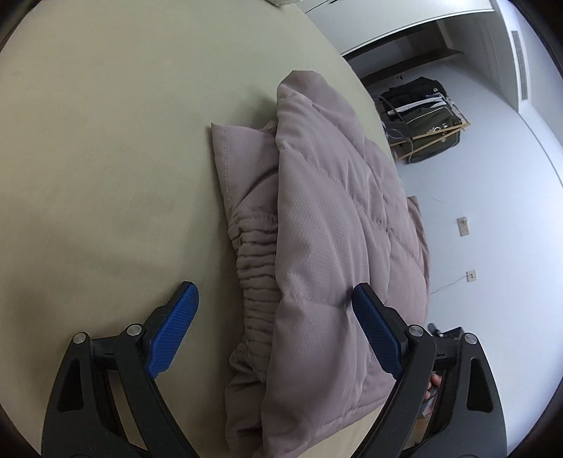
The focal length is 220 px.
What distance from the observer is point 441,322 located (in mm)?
1380

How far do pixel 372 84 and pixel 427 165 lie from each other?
4.746ft

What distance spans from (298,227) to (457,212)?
7.368ft

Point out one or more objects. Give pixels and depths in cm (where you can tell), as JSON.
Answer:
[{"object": "mauve quilted puffer jacket", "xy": [334, 226], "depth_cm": 12.4}, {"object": "ribbed elastic hem", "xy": [257, 268], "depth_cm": 12.2}, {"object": "beige bed", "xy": [106, 159]}]

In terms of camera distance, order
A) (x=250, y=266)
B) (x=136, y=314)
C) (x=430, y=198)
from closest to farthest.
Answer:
(x=136, y=314) → (x=250, y=266) → (x=430, y=198)

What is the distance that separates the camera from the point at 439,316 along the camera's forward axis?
141.4 centimetres

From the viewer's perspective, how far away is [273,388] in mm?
89

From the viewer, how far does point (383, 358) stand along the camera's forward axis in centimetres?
7.2

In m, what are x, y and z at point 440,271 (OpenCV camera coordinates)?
(1.471, 0.369, 1.538)

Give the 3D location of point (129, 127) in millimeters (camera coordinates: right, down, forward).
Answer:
(-90, -63, 100)

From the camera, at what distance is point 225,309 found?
0.13m

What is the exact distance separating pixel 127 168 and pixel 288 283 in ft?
0.35

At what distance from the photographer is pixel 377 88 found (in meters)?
2.19

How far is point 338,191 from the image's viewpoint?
14.1 centimetres

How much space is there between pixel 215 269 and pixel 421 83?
2.99m

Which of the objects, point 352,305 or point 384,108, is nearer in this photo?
point 352,305

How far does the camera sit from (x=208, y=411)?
9.4 cm
